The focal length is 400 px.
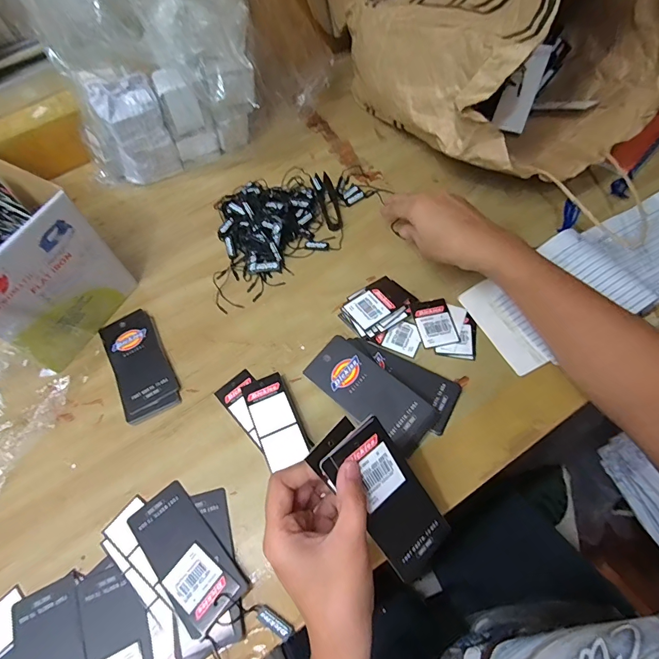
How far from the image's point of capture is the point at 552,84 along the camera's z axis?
1.780ft

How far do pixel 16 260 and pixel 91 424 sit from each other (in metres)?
0.155

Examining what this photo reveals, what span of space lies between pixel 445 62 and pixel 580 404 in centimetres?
34.2

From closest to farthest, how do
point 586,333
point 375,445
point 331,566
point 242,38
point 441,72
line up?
point 331,566 → point 375,445 → point 586,333 → point 441,72 → point 242,38

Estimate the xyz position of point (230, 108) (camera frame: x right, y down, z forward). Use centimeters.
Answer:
(-12.1, -26.9, 50.0)

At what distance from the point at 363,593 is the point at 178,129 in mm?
511

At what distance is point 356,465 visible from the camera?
0.821 ft

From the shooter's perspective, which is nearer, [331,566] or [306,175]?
[331,566]

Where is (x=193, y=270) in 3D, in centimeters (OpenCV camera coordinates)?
(-15.5, -6.6, 45.9)

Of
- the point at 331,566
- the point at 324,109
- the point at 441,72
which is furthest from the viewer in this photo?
the point at 324,109

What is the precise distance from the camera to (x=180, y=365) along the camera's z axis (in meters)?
0.397

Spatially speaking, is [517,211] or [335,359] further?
[517,211]

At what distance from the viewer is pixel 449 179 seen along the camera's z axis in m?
0.507

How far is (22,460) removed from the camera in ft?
1.188

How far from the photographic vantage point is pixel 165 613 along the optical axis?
0.288 m

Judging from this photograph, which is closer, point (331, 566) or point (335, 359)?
point (331, 566)

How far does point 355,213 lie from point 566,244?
0.737 ft

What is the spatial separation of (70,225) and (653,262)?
1.817ft

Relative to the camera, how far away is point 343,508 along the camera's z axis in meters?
0.232

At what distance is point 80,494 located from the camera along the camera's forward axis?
0.340 meters

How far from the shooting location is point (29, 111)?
20.44 inches

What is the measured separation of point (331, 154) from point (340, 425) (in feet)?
1.336

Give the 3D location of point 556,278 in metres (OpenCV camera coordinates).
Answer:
(0.183, -0.040, 0.332)
